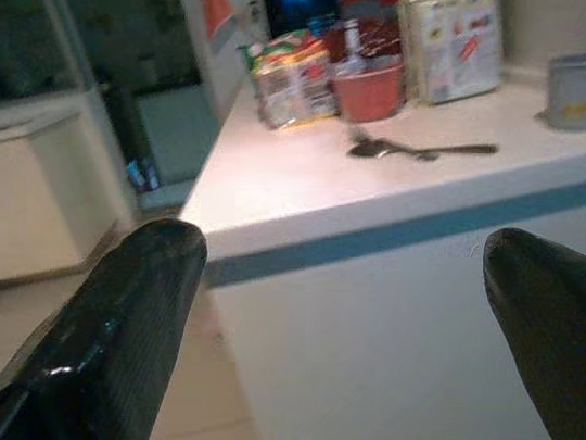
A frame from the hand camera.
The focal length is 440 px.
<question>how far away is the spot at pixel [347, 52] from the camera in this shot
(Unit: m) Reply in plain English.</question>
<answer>Depth: 0.796 m.</answer>
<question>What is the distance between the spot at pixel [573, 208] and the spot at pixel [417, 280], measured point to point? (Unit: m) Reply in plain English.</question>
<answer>Around 0.189 m, point to point.</answer>
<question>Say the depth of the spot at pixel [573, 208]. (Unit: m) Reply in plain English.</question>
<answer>That's 0.475 m.</answer>
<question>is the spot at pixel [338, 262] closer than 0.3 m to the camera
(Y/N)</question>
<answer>N</answer>
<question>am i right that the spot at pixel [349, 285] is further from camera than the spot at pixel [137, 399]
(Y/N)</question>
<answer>Y</answer>
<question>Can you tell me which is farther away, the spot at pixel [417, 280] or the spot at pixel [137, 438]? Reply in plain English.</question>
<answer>The spot at pixel [417, 280] lies farther out.</answer>
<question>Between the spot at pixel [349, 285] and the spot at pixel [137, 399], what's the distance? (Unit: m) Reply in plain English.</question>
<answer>~0.444 m</answer>
